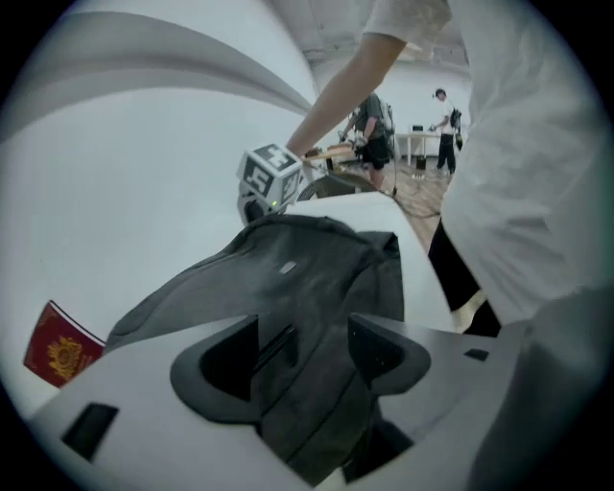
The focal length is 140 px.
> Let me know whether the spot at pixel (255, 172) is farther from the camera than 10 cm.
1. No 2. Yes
2
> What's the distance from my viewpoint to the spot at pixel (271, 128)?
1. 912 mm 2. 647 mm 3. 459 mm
1
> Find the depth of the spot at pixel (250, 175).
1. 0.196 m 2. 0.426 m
1
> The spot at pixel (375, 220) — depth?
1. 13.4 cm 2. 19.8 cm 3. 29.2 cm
3
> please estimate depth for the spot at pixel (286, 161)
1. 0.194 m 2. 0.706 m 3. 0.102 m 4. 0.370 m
1
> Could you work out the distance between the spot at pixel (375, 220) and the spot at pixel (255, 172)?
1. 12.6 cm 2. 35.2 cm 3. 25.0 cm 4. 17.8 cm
3
